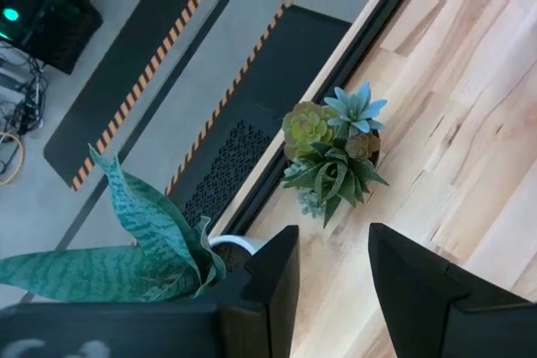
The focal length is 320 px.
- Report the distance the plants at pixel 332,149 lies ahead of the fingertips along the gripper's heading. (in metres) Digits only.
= 0.181
